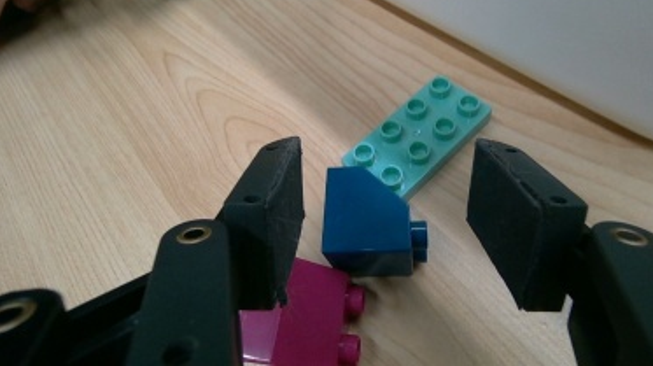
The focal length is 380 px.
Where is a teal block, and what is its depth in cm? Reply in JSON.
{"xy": [422, 133], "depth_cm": 16.5}
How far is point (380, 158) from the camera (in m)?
0.160
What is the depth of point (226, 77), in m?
0.215
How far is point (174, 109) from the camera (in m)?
0.208
